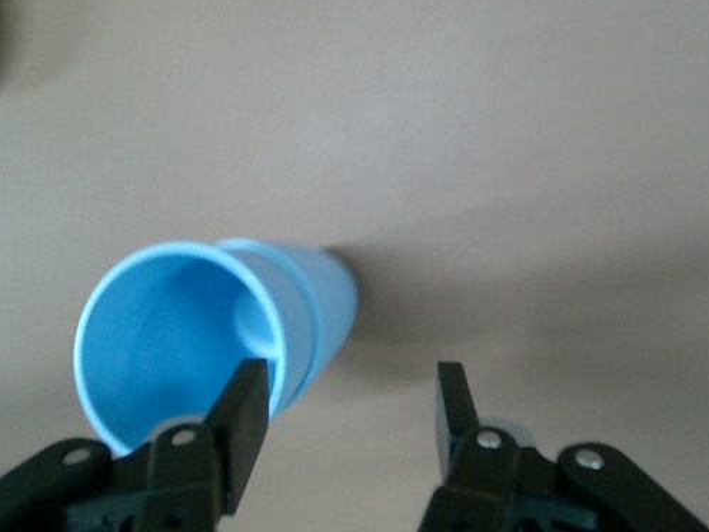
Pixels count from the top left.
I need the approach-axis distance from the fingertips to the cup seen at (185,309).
roughly 9.8 cm
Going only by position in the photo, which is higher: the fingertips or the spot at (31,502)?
the fingertips
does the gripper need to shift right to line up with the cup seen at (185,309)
no
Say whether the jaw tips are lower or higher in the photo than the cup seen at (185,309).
lower
